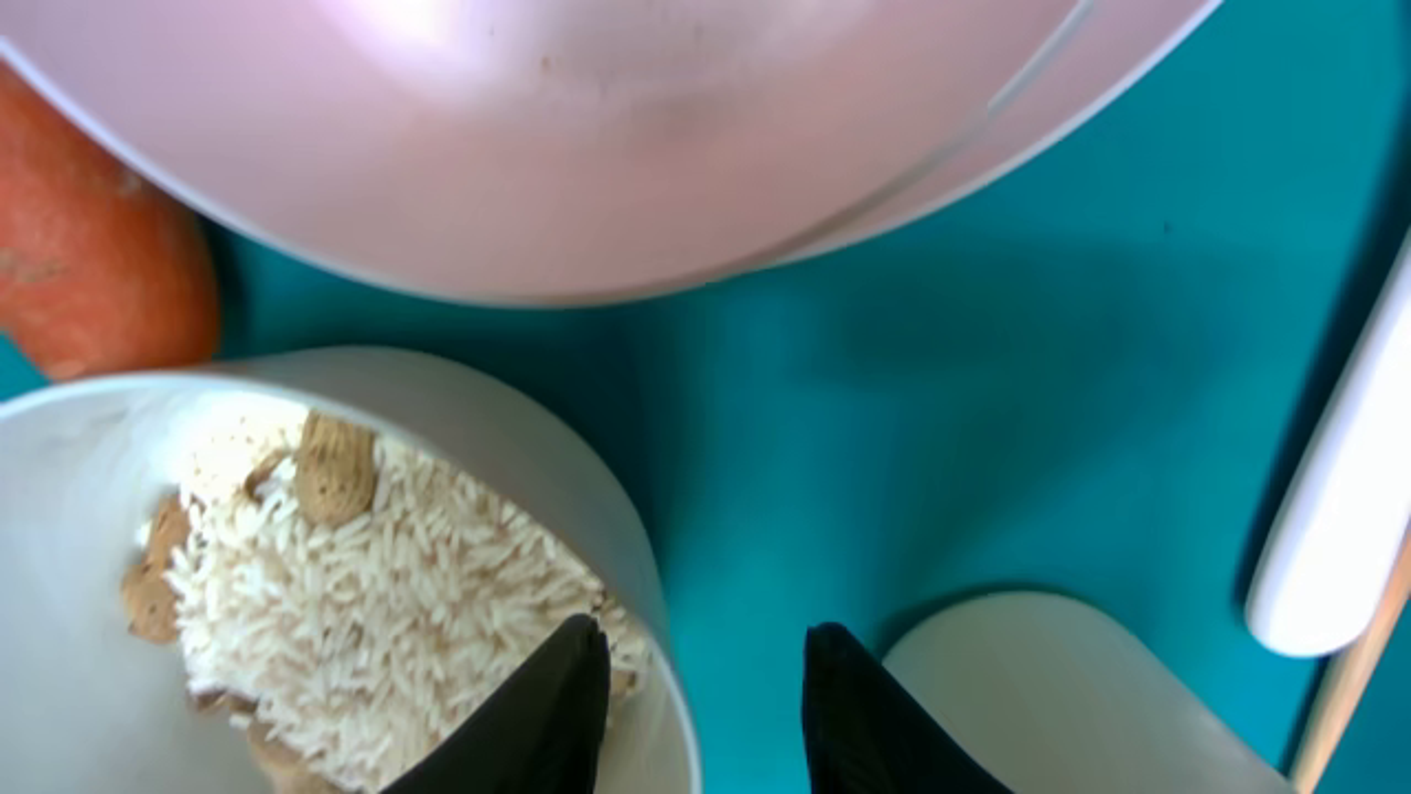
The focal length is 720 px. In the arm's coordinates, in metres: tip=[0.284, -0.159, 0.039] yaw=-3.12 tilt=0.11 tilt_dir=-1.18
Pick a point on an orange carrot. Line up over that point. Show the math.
Orange carrot: pixel (111, 305)
Where the gripper would land: (711, 494)
Gap right in the picture ≈ -0.085 m
Gap up in the picture ≈ 0.041 m
Picture right, in the arm's axes = (cos(yaw), sin(yaw)) = (cos(-3.12), sin(-3.12)) = (-1.000, -0.022)
Picture up, in the arm's axes = (-sin(yaw), cos(yaw)) = (0.022, -1.000)
Move = gap right × picture right + gap up × picture up = -0.085 × (-1.000, -0.022) + 0.041 × (0.022, -1.000) = (0.086, -0.039) m
New position = tip + move = (0.284, -0.159) + (0.086, -0.039) = (0.370, -0.198) m
Distance to move = √(0.086² + (-0.039)²) = 0.094 m
Already lined up (within 0.02 m)? 0.094 ≥ 0.02, so no
